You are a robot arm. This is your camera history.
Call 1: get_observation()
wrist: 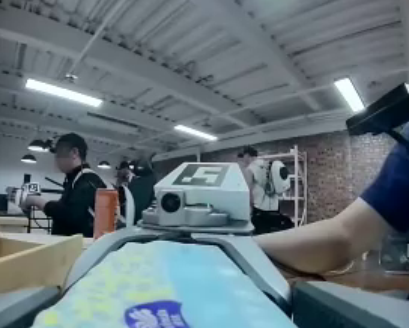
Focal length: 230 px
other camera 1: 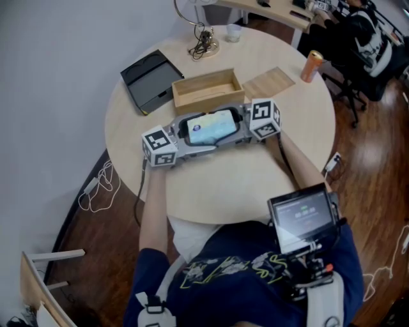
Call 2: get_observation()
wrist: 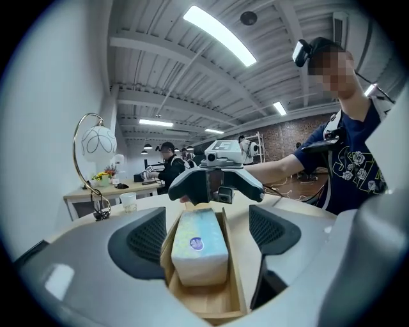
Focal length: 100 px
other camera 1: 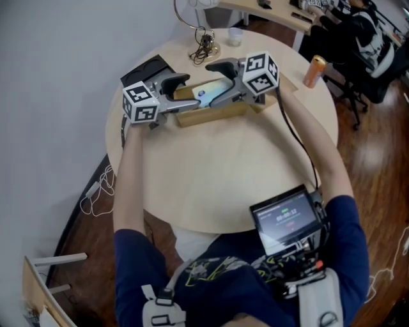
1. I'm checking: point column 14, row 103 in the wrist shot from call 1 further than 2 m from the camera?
yes
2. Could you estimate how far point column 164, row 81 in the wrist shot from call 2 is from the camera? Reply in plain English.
Its depth is about 1.76 m.
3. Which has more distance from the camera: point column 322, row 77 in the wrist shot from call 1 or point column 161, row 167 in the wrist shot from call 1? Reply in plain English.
Point column 161, row 167 in the wrist shot from call 1 sits farther back.
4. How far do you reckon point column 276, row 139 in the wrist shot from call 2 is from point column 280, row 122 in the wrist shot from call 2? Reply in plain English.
0.77 m or so.
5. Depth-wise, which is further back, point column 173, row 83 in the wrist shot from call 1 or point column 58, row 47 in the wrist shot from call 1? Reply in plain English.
Point column 173, row 83 in the wrist shot from call 1, I'd say.
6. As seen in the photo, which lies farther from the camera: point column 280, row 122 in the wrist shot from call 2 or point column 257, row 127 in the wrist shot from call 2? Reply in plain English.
I think point column 257, row 127 in the wrist shot from call 2.
